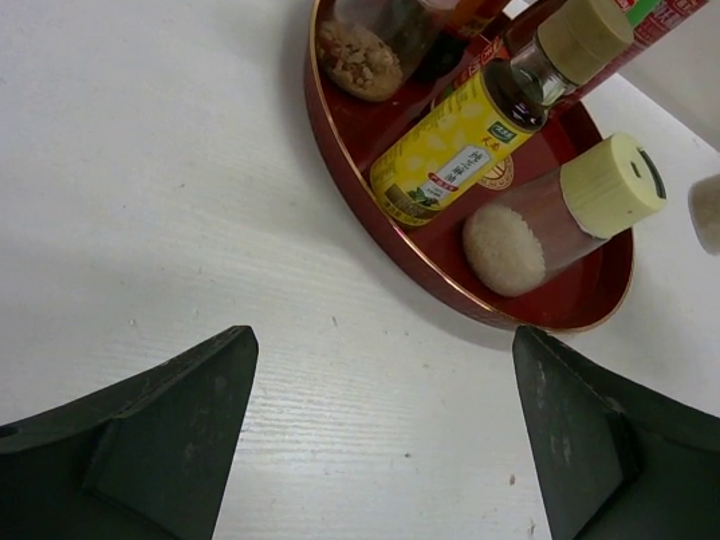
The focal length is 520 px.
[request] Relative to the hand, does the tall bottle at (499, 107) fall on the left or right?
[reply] right
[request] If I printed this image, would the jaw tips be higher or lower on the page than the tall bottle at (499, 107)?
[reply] lower
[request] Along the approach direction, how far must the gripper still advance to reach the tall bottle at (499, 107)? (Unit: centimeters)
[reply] 11.1
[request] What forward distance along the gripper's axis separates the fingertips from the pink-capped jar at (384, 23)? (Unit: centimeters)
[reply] 20.9
